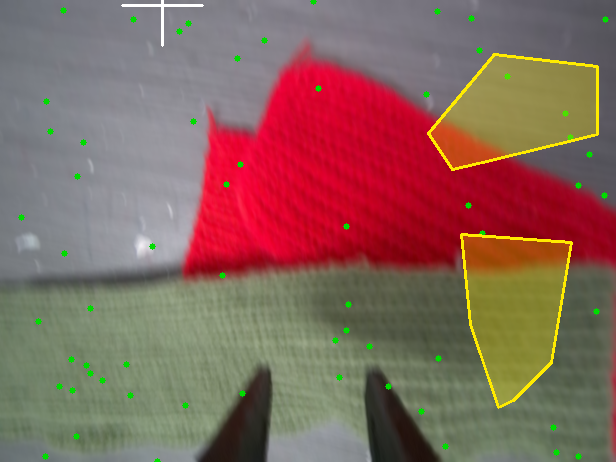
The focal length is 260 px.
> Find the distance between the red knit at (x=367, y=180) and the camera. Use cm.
approximately 12.3 centimetres
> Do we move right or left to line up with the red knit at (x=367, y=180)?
right
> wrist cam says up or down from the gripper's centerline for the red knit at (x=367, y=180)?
up
